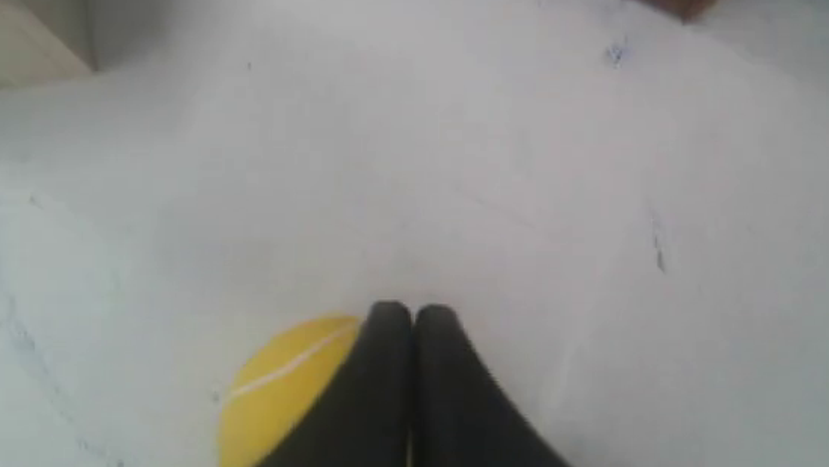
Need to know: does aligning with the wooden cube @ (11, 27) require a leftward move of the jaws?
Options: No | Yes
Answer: Yes
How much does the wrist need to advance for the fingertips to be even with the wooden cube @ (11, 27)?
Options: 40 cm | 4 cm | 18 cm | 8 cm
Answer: 8 cm
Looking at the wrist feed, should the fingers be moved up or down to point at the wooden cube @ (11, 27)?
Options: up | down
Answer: up
